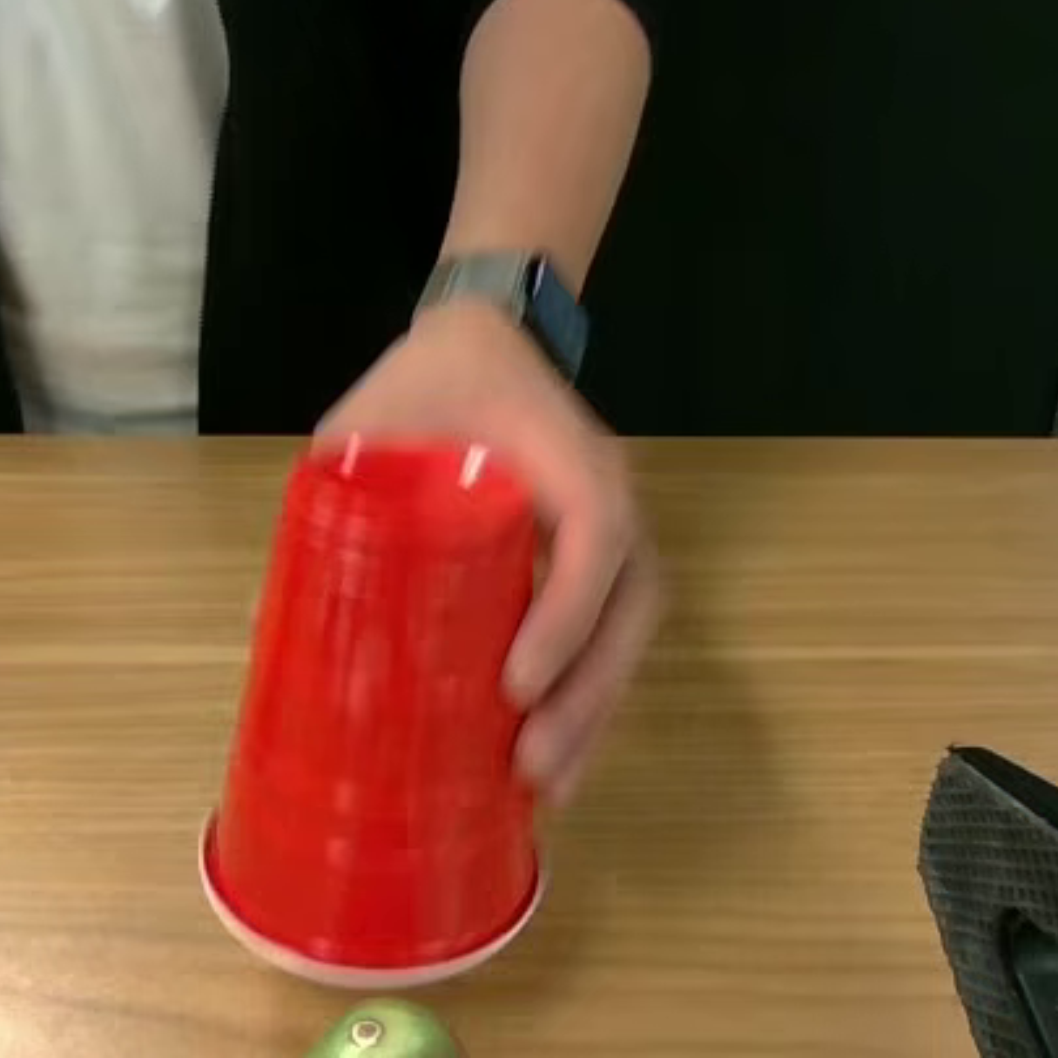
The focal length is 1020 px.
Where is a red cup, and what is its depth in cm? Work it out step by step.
Pixel: (372, 847)
Edges: (241, 714), (518, 714)
Size in pixels = 518 − 241 = 277 px
True size ≈ 7.1 cm
Depth = focal length × true size / size in pixels = 1020 × 7.1 / 277 = 26.1 cm
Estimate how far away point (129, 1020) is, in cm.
27.7
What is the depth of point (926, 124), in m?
0.783
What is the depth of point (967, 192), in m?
0.810
